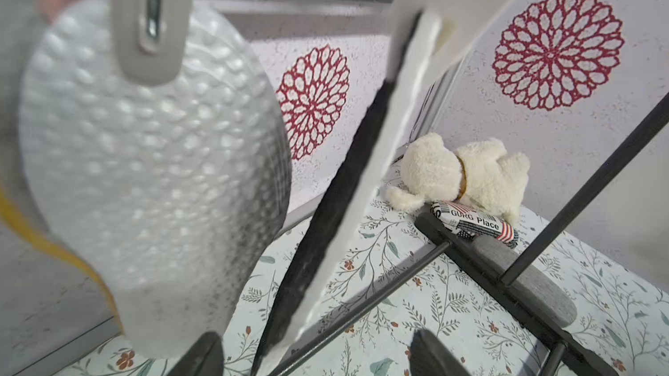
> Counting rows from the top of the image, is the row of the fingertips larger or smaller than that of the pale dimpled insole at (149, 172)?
larger
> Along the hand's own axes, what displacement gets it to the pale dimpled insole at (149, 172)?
48 millimeters left, 52 millimeters up, 12 millimeters forward
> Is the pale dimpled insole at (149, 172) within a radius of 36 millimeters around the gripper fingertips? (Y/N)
N
